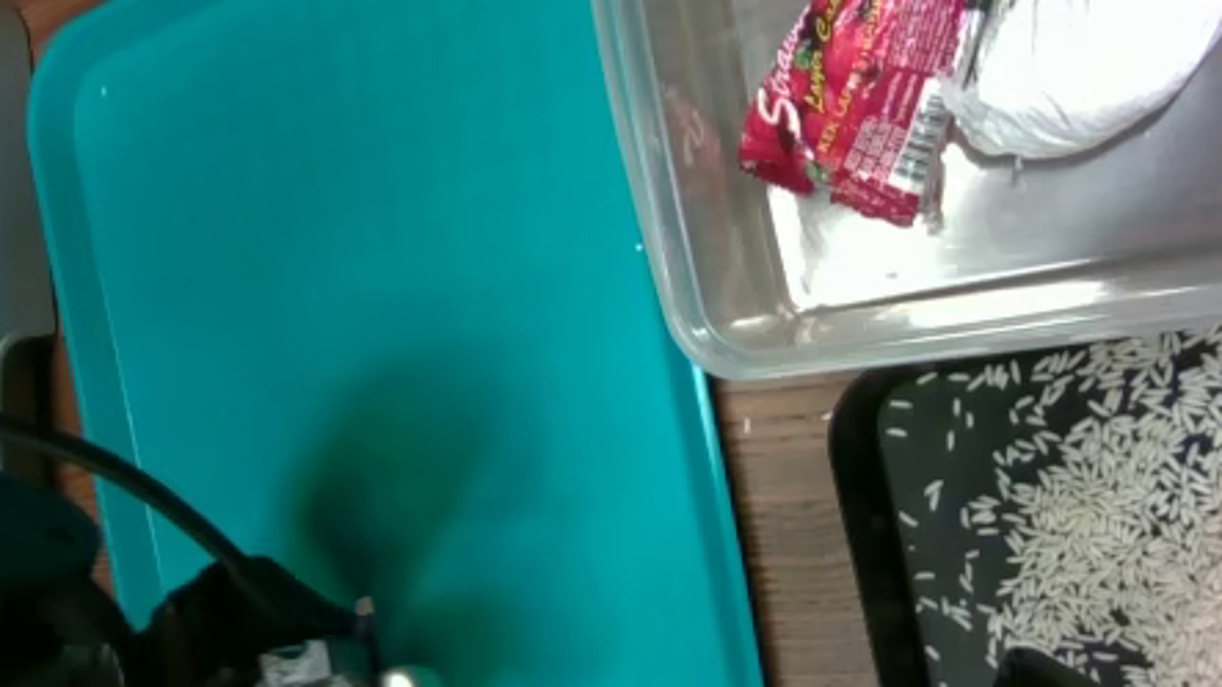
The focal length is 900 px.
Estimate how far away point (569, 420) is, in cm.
34.1
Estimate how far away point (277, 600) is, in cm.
30.0
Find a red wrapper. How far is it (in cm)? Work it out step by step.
Location: (845, 125)
Opposite edges: (810, 6), (959, 56)
Size in the image = √((959 - 810)² + (56 - 6)²) = 157 px
Physical size ≈ 4.5 cm
Distance = focal length × physical size / size in the image = 900 × 4.5 / 157 = 25.8 cm
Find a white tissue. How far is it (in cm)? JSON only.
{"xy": [1107, 23], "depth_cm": 22.4}
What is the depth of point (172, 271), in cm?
41.8
